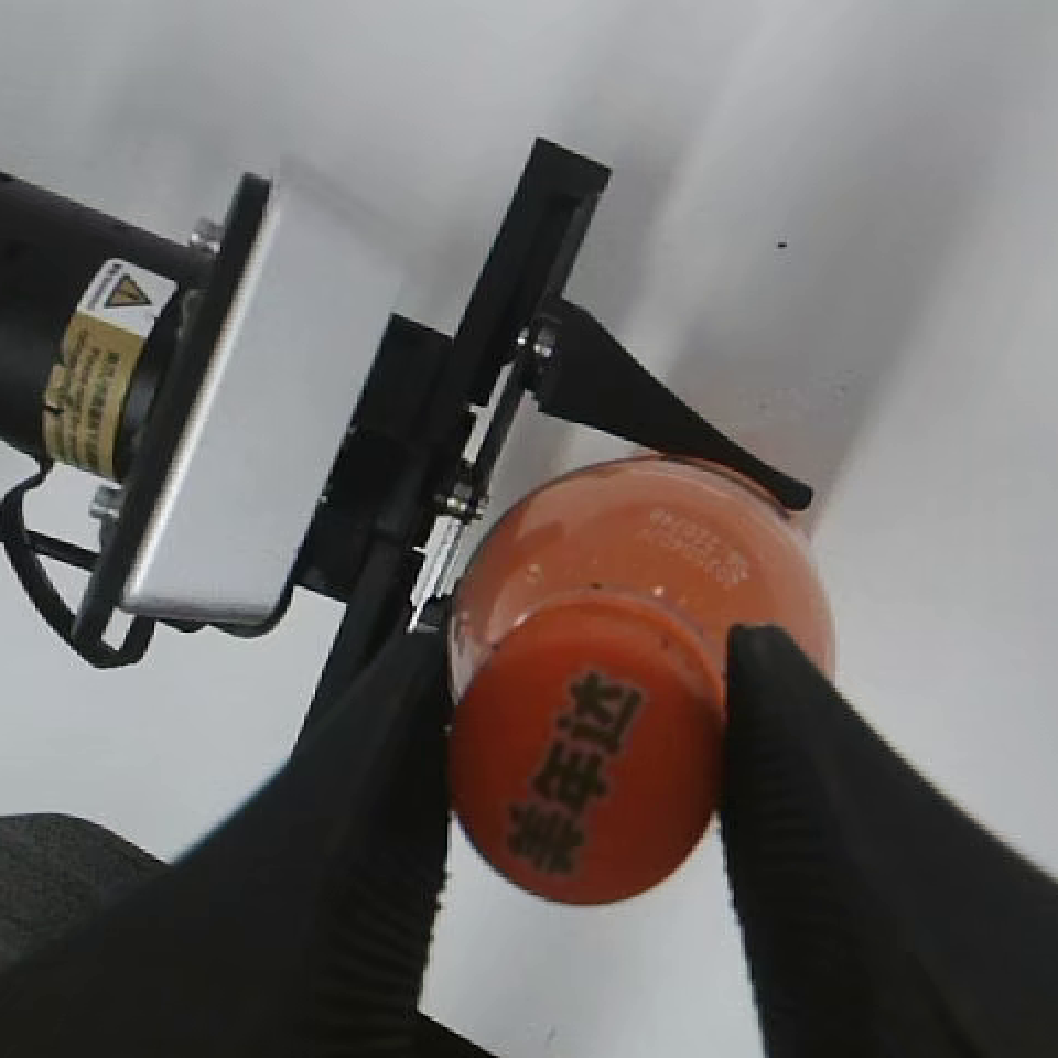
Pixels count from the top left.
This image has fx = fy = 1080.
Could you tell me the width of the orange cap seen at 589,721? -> About 2.8 cm.
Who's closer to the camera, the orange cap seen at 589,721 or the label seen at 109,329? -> The orange cap.
